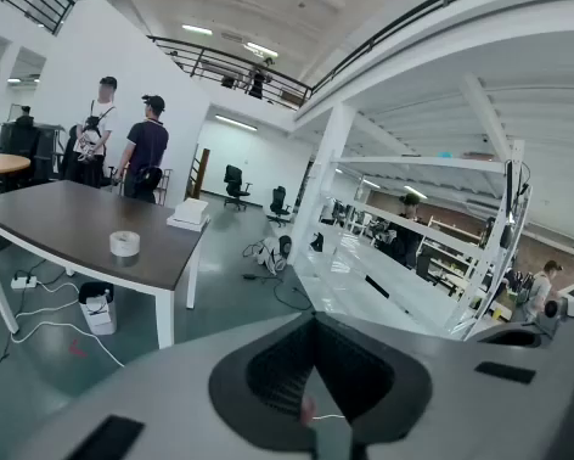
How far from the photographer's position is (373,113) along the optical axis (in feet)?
8.619

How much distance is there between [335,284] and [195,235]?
1.488m

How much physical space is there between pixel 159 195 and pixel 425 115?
4.433m

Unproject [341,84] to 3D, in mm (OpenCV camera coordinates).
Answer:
(760, -2189, 2220)

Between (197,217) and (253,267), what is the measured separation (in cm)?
152.9

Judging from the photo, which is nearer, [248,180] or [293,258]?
[293,258]

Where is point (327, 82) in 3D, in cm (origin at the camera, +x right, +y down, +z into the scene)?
(88.6, -353.1, 355.7)

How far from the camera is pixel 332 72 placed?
10.844ft

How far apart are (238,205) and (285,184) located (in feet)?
5.683

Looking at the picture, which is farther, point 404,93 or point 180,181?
point 180,181

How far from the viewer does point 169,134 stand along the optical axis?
2716 millimetres

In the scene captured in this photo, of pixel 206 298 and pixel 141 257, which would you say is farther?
pixel 206 298

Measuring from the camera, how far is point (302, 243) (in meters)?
2.679

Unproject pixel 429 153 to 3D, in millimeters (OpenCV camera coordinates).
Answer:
(3147, -1703, 3172)

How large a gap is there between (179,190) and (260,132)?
11.713 ft

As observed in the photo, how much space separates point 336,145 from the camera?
7.722 ft

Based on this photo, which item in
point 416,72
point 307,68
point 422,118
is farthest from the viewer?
point 307,68

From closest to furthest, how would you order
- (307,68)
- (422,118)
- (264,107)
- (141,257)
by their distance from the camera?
(141,257) → (422,118) → (264,107) → (307,68)

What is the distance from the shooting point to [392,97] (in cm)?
187.2

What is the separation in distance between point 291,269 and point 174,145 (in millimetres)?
2873

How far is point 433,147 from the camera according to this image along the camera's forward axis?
2.815 metres

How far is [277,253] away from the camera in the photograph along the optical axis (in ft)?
8.039

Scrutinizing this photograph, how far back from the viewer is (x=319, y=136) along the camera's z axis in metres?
4.966
